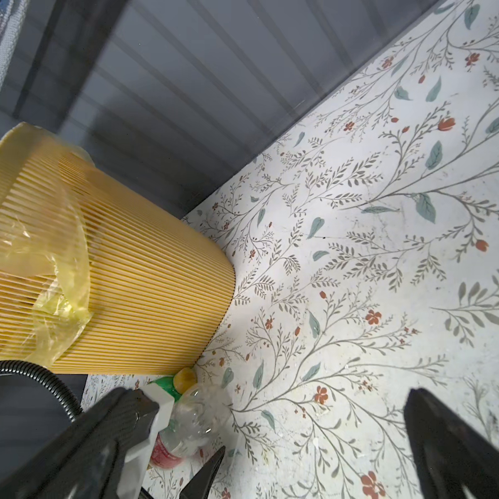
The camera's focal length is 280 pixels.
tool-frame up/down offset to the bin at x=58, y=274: 53 millimeters down
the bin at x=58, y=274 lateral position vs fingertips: 193 millimeters to the left
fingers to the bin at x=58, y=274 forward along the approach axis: 159 millimeters
